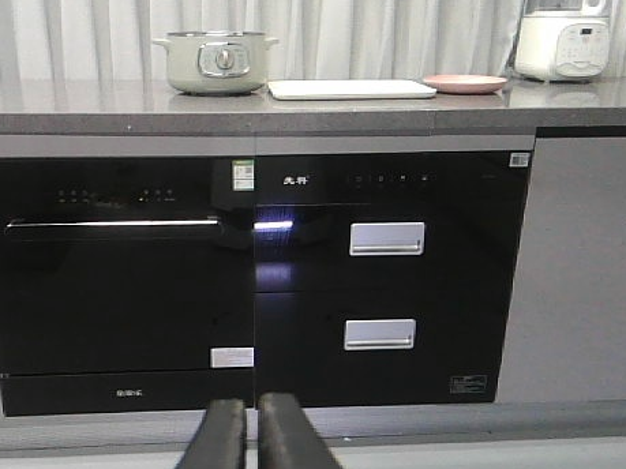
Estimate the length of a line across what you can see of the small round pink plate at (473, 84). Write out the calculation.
Actual span ≈ 17.9 cm
Endpoints: (424, 84), (503, 84)
Span in the image = 503 − 424 = 79 px
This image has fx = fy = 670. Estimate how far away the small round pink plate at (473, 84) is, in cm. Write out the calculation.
Depth = focal length × actual span / span in the image = 670 × 17.9 / 79 = 151.8 cm
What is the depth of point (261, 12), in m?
1.89
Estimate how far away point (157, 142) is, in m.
1.38
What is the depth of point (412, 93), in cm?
153.4
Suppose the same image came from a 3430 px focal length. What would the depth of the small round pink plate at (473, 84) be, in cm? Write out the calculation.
Depth = focal length × actual span / span in the image = 3430 × 17.9 / 79 = 777.2 cm
